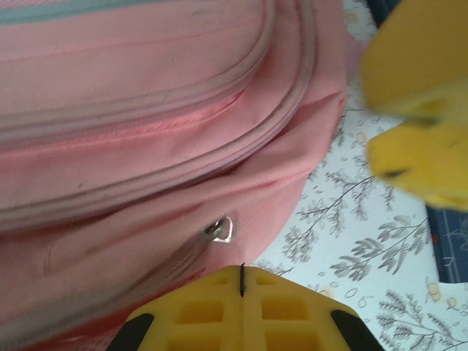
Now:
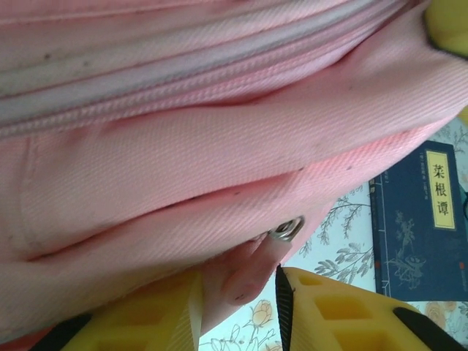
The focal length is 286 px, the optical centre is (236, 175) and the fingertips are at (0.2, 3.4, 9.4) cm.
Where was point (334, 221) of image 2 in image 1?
[371, 192]
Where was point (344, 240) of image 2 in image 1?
[387, 214]
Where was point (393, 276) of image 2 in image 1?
[459, 250]
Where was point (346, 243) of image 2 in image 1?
[391, 217]
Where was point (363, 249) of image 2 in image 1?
[415, 222]
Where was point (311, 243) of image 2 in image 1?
[344, 220]
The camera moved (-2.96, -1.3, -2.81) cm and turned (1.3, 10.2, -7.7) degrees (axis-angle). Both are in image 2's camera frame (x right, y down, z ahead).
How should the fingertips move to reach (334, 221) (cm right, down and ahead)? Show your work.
Same point in image 1: (371, 192)
Lens distortion: small
With the camera's turn undone = (371, 192) rotated by (-1.3, -10.2, 7.7) degrees = (310, 211)
Parallax in x = 310 - 334 = -24 px
Pixels from centre = 310 - 236 = 74 px
Depth = (focal length · move right - pixels from centre · move ahead) / parallax = (286 · (-2.96) - 74 · (-2.81)) / (-24) = (-846.56 - (-207.94)) / (-24) = -638.62 / (-24) = 26.6 cm
Right of the camera = (x - centre x) · depth / focal length = (334 - 236) · 26.6 / 286 = 9.1 cm
Down from the camera = (y - centre y) · depth / focal length = (221 - 175) · 26.6 / 286 = 4.3 cm
Offset = (right, down, depth) - fingertips = (9.1, 4.3, 26.6) - (0.2, 3.4, 9.4) = (8.9, 0.9, 17.2) cm
Would the fingertips close on that exact spot? no
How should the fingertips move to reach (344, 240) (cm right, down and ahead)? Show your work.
Same point in image 1: (387, 214)
Lens distortion: small
With the camera's turn undone = (387, 214) rotated by (-1.3, -10.2, 7.7) degrees = (321, 233)
Parallax in x = 321 - 344 = -23 px
Pixels from centre = 321 - 236 = 85 px
Depth = (focal length · move right - pixels from centre · move ahead) / parallax = (286 · (-2.96) - 85 · (-2.81)) / (-23) = (-846.56 - (-238.85)) / (-23) = -607.71 / (-23) = 26.4 cm
Right of the camera = (x - centre x) · depth / focal length = (344 - 236) · 26.4 / 286 = 10.0 cm
Down from the camera = (y - centre y) · depth / focal length = (240 - 175) · 26.4 / 286 = 6.0 cm
Offset = (right, down, depth) - fingertips = (10.0, 6.0, 26.4) - (0.2, 3.4, 9.4) = (9.8, 2.6, 17.0) cm
Would the fingertips close on that exact spot? no
